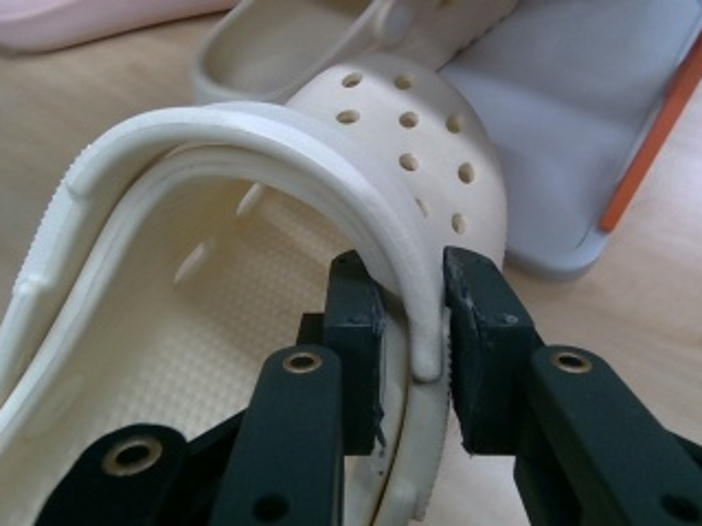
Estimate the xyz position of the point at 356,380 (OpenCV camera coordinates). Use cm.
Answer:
(0.1, 1.9, 7.6)

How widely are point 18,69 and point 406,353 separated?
40.7 centimetres

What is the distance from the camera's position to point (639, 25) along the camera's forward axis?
0.300 meters

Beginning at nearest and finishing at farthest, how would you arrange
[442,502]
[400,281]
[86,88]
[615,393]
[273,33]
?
[615,393], [400,281], [442,502], [273,33], [86,88]

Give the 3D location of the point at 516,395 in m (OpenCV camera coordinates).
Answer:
(0.027, 0.021, 0.075)

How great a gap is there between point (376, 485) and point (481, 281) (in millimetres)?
42

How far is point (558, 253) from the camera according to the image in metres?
0.220

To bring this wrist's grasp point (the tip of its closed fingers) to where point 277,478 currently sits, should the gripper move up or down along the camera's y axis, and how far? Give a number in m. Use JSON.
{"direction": "down", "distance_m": 0.017}

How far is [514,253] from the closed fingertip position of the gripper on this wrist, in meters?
0.131

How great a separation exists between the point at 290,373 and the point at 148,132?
0.174 ft

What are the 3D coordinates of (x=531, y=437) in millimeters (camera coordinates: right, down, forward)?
(28, 27, 72)

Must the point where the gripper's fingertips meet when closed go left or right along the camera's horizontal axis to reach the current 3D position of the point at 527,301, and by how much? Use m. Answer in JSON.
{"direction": "right", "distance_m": 0.070}

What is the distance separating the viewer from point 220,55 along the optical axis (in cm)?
24.9

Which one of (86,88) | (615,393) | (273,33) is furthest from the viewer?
(86,88)

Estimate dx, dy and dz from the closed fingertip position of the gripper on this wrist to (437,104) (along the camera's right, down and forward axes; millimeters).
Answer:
(17, -62, 54)

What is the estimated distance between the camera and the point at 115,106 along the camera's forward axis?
32.8cm

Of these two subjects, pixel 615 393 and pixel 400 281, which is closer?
pixel 615 393

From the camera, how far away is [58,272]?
9.9cm

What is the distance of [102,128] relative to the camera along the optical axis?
318 millimetres

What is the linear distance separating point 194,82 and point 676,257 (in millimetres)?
250

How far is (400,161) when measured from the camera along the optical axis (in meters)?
0.148

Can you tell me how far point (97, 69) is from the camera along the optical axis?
0.352 metres

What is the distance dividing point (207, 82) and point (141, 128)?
0.157 metres

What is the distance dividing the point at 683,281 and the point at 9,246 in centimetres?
35.4

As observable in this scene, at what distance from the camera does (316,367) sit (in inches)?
2.75

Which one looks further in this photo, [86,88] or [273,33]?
[86,88]

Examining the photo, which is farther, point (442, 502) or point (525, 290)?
point (525, 290)
